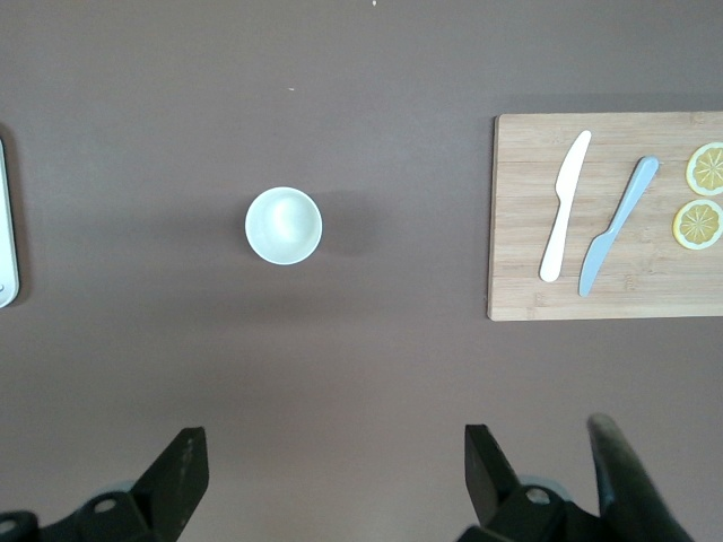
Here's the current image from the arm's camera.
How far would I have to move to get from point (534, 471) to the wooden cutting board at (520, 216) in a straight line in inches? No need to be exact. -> 13
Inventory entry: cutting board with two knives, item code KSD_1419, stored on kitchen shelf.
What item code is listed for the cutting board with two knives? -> The item code listed is KSD_1419.
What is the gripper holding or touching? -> Nothing
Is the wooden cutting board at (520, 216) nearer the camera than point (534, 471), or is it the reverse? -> wooden cutting board at (520, 216)
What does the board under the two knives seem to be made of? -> Light wood or bamboo
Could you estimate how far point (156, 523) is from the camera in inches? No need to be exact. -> 4
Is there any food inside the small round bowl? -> No, the bowl looks empty.
